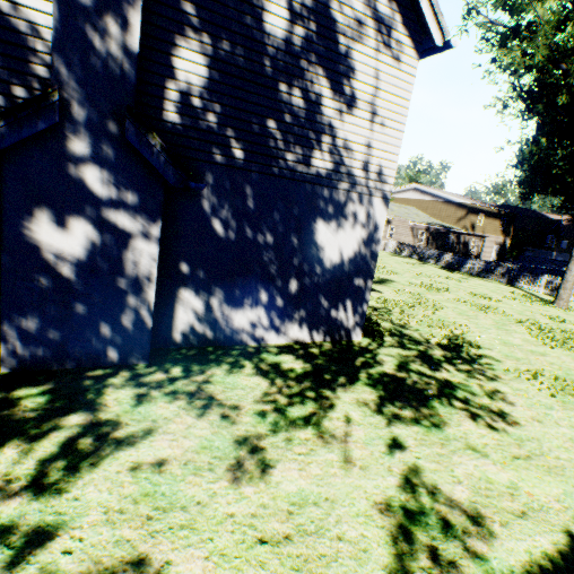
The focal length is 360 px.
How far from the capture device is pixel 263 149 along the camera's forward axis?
22.2 ft

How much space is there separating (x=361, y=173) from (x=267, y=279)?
10.3 ft

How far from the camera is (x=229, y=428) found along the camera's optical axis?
4896 millimetres

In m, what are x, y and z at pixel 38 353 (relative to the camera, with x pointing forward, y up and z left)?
(5.52, -0.98, 3.70)

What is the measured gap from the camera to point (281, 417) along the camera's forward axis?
5331 mm

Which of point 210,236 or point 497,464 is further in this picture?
point 210,236

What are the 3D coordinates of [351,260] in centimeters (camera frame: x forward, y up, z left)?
(839, 62, -152)

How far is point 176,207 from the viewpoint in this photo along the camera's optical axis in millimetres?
6378

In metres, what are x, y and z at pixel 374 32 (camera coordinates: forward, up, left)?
(7.11, 5.13, -1.76)

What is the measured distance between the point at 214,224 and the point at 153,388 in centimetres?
302

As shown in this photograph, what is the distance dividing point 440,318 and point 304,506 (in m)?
10.4

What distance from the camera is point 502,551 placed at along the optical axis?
3639 mm

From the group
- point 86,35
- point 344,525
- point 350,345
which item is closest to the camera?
point 344,525

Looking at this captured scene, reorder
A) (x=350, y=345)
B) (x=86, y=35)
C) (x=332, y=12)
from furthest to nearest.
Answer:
(x=350, y=345) → (x=332, y=12) → (x=86, y=35)

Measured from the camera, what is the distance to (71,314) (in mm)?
5571

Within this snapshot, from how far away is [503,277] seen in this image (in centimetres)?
2590

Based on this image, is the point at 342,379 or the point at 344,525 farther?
the point at 342,379

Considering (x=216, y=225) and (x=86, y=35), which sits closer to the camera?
(x=86, y=35)

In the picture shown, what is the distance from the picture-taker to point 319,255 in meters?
7.96

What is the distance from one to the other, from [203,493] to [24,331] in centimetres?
366

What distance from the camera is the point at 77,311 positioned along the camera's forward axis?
18.3 ft

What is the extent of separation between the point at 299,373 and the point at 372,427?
1790 mm

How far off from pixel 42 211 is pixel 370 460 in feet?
18.2
